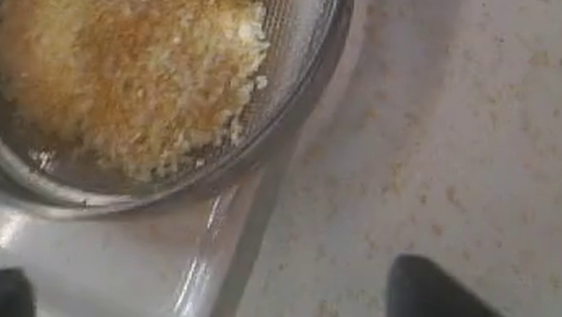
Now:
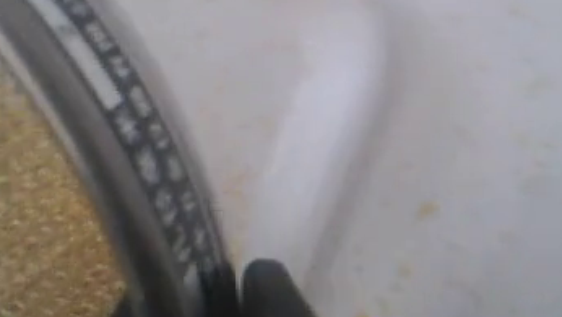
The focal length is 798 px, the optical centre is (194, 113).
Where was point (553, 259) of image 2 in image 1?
out of view
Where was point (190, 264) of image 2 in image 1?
moved
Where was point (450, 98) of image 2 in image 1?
out of view
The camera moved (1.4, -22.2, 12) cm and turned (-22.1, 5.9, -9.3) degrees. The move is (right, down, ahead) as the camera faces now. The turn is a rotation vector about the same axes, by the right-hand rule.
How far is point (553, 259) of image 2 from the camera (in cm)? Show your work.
In image 1: out of view, so can't triangulate
Depth by eye ~ 19.9 cm
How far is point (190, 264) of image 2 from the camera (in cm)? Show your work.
In image 1: it moved, so can't triangulate
Depth by eye ~ 8.9 cm
